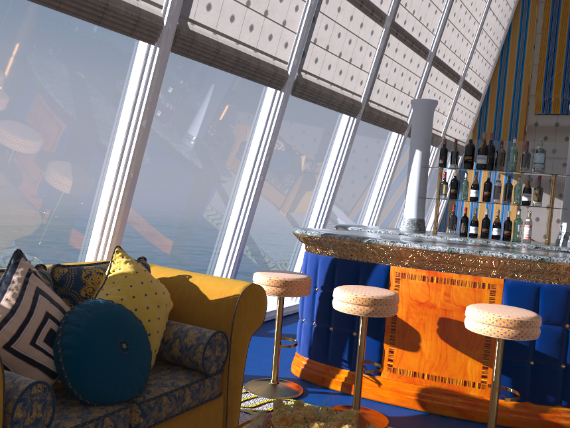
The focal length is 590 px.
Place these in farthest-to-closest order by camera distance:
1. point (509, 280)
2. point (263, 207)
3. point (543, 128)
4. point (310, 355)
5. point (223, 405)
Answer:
1. point (263, 207)
2. point (543, 128)
3. point (310, 355)
4. point (509, 280)
5. point (223, 405)

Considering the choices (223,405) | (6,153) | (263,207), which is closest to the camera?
(223,405)

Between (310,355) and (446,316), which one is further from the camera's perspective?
(310,355)

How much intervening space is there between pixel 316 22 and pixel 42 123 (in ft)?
63.4

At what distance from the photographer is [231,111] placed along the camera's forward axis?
2581 centimetres

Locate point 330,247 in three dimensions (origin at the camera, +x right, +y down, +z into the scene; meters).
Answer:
(0.31, 0.23, 4.03)

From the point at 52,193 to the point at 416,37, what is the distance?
1856 cm

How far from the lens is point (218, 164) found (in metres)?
25.6

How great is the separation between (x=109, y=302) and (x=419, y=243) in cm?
201

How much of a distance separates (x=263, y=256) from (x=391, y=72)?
840 inches

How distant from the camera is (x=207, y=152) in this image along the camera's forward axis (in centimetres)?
2529

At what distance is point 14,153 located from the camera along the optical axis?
21.5 metres

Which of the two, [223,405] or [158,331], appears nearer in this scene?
[158,331]

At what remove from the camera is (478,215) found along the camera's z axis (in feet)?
16.1

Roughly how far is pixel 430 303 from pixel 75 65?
2182cm

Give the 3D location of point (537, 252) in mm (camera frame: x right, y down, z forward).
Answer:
(1604, 246, 3712)

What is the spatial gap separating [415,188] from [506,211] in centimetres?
76

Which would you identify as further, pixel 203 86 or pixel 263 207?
pixel 263 207

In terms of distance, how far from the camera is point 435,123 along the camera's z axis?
844cm

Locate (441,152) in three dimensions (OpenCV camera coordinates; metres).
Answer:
(1.31, -0.51, 4.93)

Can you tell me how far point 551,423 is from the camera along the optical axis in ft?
11.6

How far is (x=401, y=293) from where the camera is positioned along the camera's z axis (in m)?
3.80

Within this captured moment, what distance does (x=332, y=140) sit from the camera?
28.2 meters
